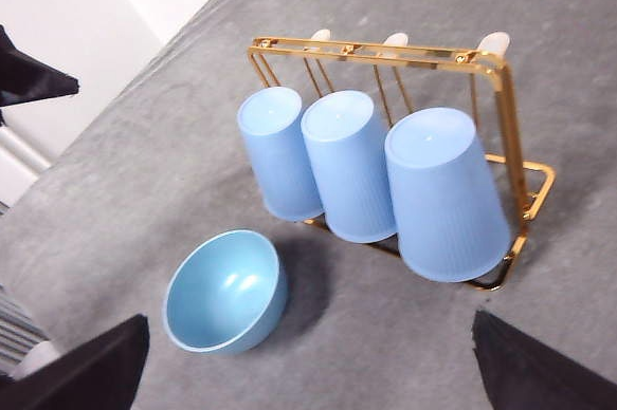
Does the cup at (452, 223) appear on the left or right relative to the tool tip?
right

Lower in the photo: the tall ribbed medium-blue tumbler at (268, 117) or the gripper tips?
the gripper tips

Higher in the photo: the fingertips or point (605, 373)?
the fingertips

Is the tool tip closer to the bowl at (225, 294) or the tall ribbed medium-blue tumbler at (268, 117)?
tall ribbed medium-blue tumbler

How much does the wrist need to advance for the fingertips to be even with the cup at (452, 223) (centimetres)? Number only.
18.2

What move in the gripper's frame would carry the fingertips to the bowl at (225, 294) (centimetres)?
left: 8.4, down: 17.2, forward: 30.6

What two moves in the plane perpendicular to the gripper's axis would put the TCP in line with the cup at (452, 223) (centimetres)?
right: 9.1, down: 4.5

